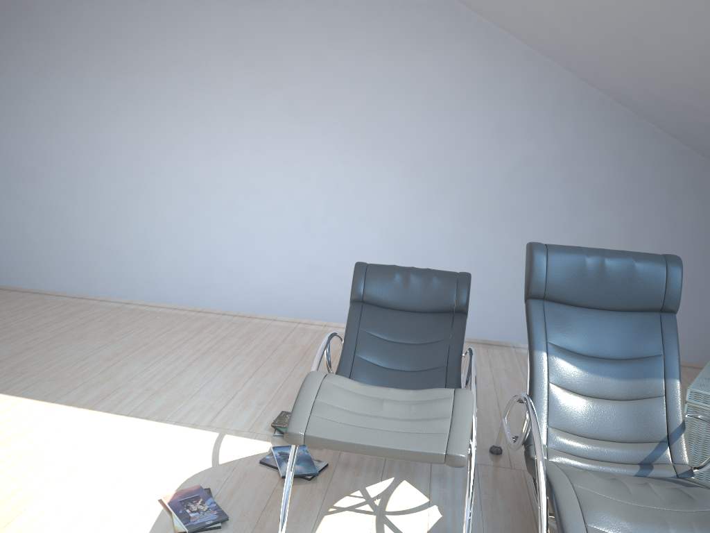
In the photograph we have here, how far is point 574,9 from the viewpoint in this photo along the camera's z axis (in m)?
3.64

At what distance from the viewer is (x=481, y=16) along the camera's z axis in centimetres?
513

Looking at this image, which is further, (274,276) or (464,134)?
(274,276)

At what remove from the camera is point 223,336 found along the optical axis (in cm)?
529

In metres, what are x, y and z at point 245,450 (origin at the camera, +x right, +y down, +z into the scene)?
(-0.60, 1.00, 3.35)

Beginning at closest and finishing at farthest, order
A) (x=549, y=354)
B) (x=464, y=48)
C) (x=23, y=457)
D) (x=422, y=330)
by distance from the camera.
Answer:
(x=549, y=354) → (x=23, y=457) → (x=422, y=330) → (x=464, y=48)

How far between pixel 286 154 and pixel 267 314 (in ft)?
4.97

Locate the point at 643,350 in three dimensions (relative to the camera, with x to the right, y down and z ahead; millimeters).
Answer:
(1369, 397, 2921)

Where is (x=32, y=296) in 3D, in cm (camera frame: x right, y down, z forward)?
(-319, 30, 607)

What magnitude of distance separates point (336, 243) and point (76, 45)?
3029 mm

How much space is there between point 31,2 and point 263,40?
225 centimetres

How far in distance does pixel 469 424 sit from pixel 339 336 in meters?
1.45

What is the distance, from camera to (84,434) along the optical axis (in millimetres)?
3401

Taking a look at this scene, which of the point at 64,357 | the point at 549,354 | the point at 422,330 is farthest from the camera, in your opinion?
the point at 64,357

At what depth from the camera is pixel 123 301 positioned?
19.9ft

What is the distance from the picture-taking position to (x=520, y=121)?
5.24m

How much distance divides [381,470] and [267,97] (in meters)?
3.57

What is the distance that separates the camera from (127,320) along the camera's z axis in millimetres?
5514

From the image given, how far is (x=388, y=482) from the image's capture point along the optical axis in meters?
3.13

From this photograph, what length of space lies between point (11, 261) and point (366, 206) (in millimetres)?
3647

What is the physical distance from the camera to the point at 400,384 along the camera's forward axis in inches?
132

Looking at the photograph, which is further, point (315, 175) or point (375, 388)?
point (315, 175)

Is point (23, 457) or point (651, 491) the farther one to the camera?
point (23, 457)
